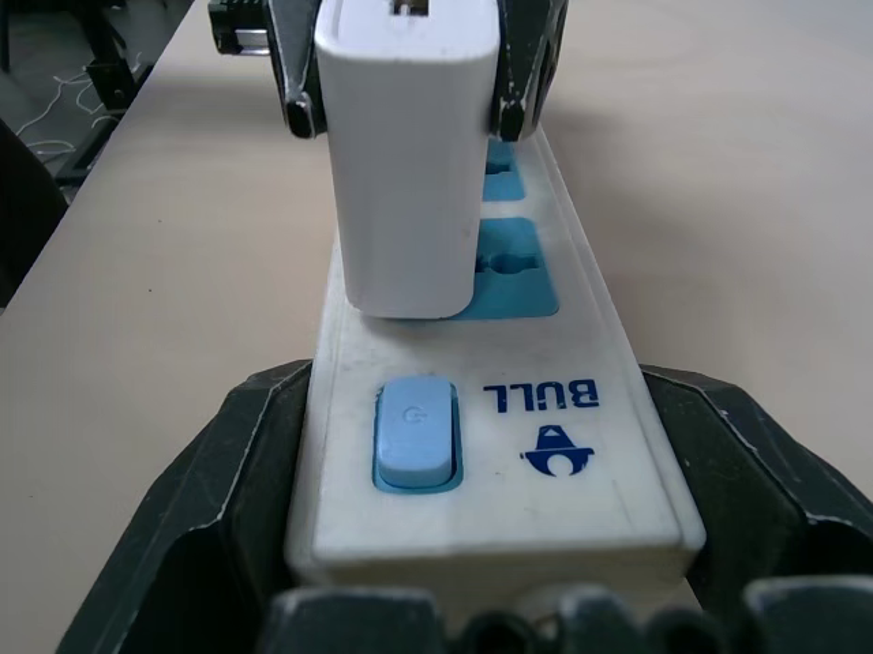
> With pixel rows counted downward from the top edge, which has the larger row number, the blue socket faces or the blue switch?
The blue switch.
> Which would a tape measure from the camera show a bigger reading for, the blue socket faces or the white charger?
The blue socket faces.
